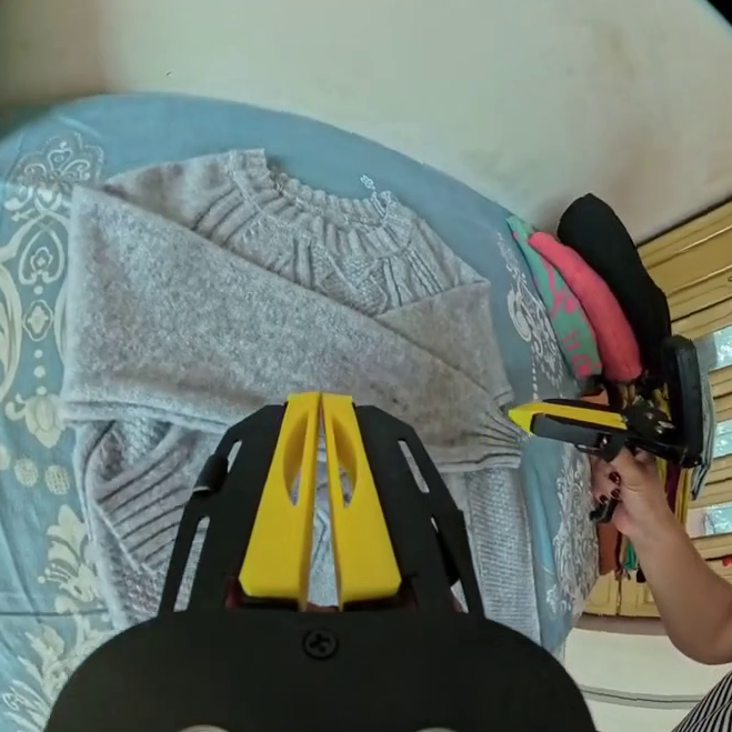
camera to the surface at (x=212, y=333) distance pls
about 10in
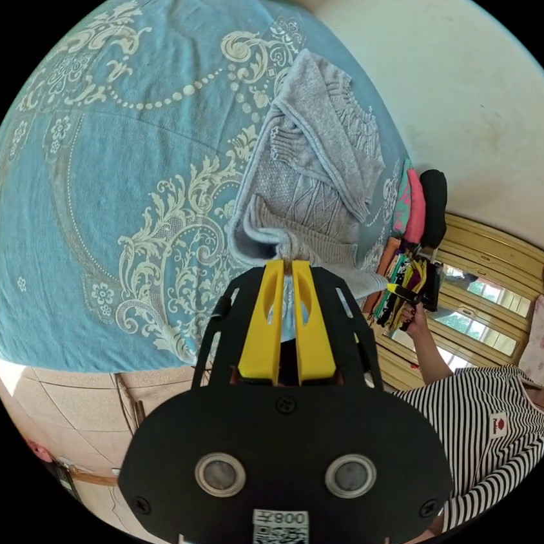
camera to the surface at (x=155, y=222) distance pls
about 12in
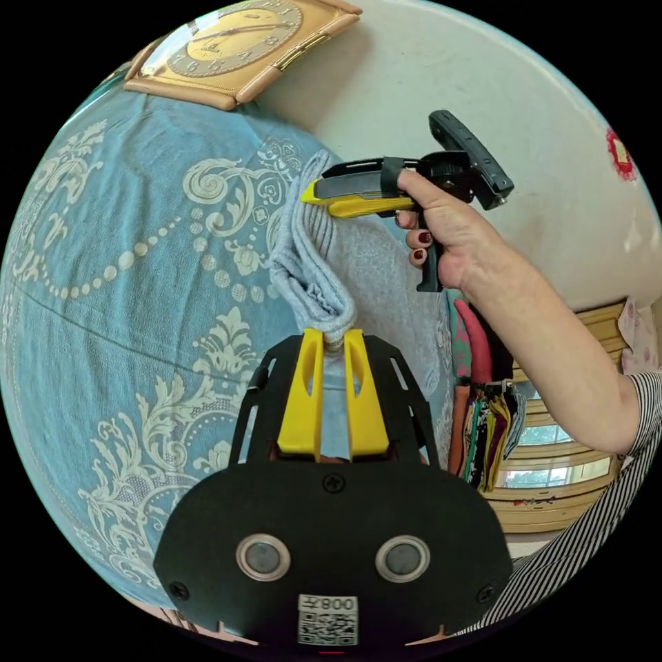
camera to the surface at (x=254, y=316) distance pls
about 11in
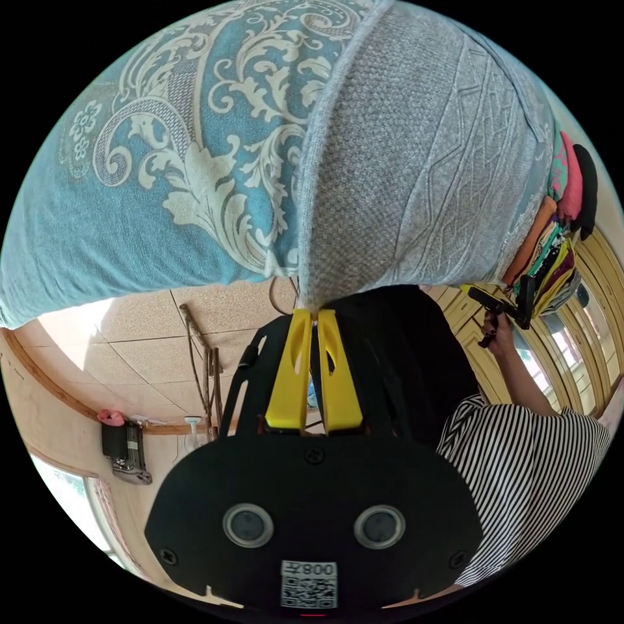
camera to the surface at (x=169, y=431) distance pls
about 102in
